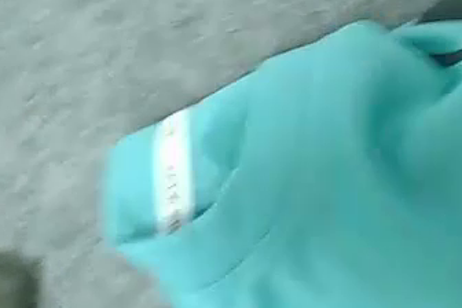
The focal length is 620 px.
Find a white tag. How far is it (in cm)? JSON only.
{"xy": [176, 176], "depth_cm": 20.3}
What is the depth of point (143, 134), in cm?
21.3
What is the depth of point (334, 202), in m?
0.197
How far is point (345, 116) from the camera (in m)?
0.193
